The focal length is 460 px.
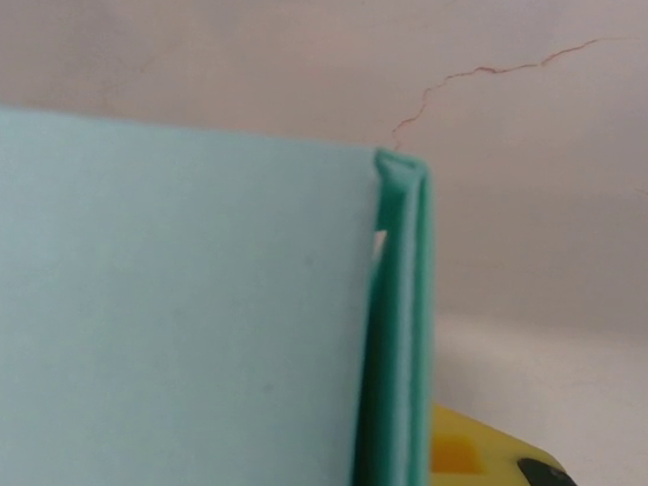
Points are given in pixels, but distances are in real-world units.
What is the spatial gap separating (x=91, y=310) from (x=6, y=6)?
0.270 metres

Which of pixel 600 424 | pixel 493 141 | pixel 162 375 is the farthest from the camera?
pixel 493 141

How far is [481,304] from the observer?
0.569ft

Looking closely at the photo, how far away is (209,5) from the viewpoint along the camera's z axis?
222mm

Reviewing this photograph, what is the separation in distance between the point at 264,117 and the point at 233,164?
151 mm

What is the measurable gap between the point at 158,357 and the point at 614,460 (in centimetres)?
17.0

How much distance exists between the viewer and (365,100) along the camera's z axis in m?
0.198

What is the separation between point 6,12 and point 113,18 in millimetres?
62

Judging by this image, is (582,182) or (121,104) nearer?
(582,182)

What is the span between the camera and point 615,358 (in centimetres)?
16.2

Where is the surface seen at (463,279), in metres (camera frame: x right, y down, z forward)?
(0.054, 0.014, 0.176)

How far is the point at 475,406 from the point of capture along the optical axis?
167mm

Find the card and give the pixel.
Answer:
(393, 347)

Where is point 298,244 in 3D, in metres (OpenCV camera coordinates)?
(-0.003, 0.000, 0.057)

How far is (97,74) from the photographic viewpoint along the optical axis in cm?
22.5

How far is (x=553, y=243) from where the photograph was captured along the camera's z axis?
173 mm

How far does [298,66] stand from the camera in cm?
20.7

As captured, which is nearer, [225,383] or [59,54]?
[225,383]
